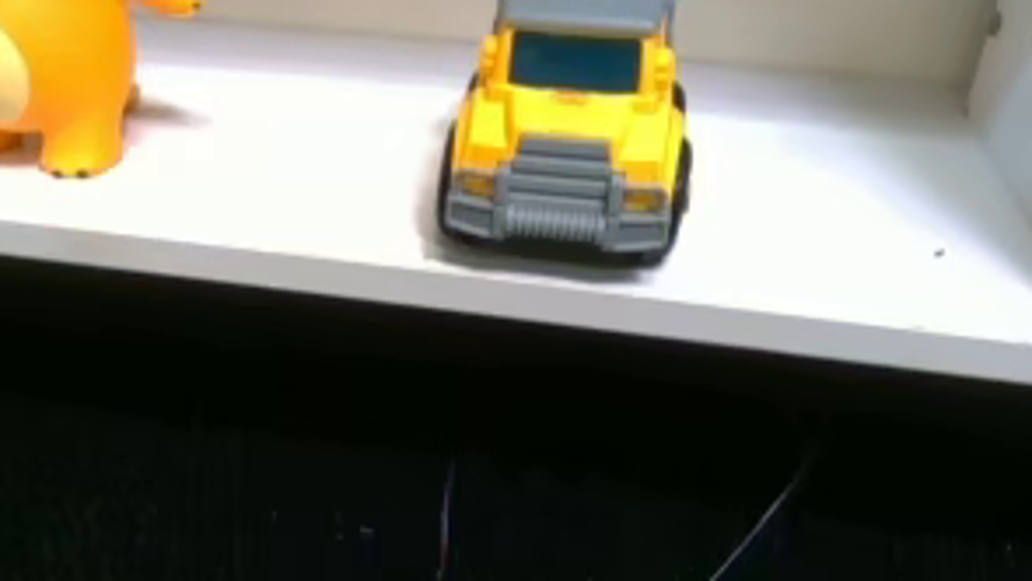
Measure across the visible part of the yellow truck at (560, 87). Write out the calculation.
True span ~ 5.2 cm
Edge pixels: (475, 76), (683, 103)
Apparent span = sqrt((683 - 475)**2 + (103 - 76)**2) = 210 px
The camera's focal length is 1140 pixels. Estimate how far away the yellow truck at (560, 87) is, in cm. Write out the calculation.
Distance = focal length * true span / apparent span = 1140 * 5.2 / 210 = 28.2 cm
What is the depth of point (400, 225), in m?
0.316
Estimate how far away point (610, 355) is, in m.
0.432
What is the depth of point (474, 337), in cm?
44.2
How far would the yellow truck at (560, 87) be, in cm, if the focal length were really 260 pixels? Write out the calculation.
Distance = focal length * true span / apparent span = 260 * 5.2 / 210 = 6.4 cm
